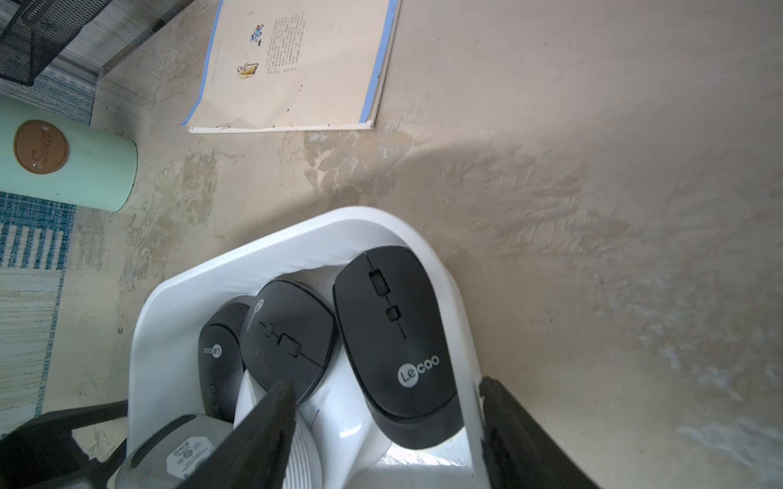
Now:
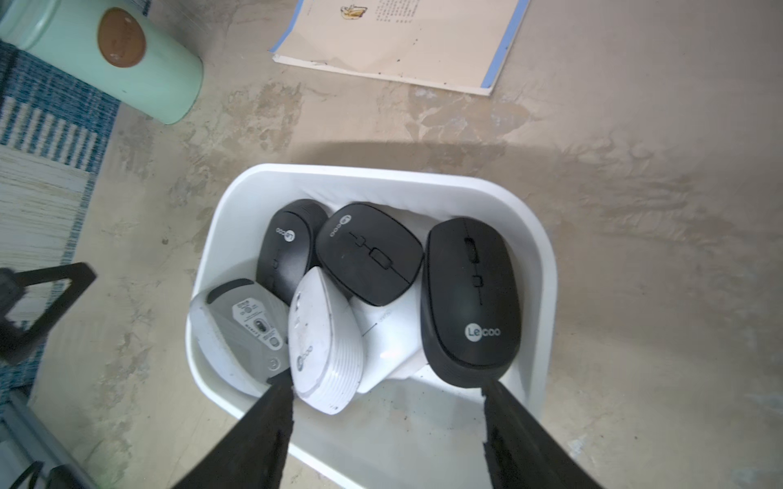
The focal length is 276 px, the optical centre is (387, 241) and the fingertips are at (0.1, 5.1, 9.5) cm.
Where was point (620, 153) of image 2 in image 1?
[503, 163]
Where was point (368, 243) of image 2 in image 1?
[276, 330]
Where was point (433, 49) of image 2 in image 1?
[316, 92]
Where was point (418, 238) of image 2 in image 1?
[324, 301]
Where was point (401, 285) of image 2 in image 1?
[315, 369]
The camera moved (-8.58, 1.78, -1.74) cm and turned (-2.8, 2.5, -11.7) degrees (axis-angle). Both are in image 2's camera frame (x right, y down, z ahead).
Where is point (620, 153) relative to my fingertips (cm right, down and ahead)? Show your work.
In image 1: (503, 163)
Lens distortion: small
Corrected for the turn = (503, 163) rotated by (2.8, -2.5, 11.7) degrees = (505, 174)
Parallax in x = 505 - 620 = -115 px
Pixels from centre = 505 - 387 = 118 px
Depth = (focal length * move right - pixels from centre * move ahead) / parallax = (276 * (-8.58) - 118 * (-1.74)) / (-115) = (-2368.08 - (-205.32)) / (-115) = -2162.76 / (-115) = 18.8 cm
Right of the camera: about 16.0 cm
Down from the camera: about -5.7 cm
Offset = (right, down, depth) - fingertips = (16.0, -5.7, 18.8) - (0.1, 5.1, 9.5) = (15.9, -10.8, 9.3) cm
Between the fingers? no
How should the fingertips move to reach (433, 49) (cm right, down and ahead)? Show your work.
In image 1: (316, 92)
Lens distortion: small
Corrected for the turn = (316, 92) rotated by (2.8, -2.5, 11.7) degrees = (335, 59)
Parallax in x = 335 - 433 = -98 px
Pixels from centre = 335 - 387 = -52 px
Depth = (focal length * move right - pixels from centre * move ahead) / parallax = (276 * (-8.58) - (-52) * (-1.74)) / (-98) = (-2368.08 - 90.48) / (-98) = -2458.56 / (-98) = 25.1 cm
Right of the camera: about 4.2 cm
Down from the camera: about -16.3 cm
Offset = (right, down, depth) - fingertips = (4.2, -16.3, 25.1) - (0.1, 5.1, 9.5) = (4.1, -21.4, 15.6) cm
Between the fingers? no
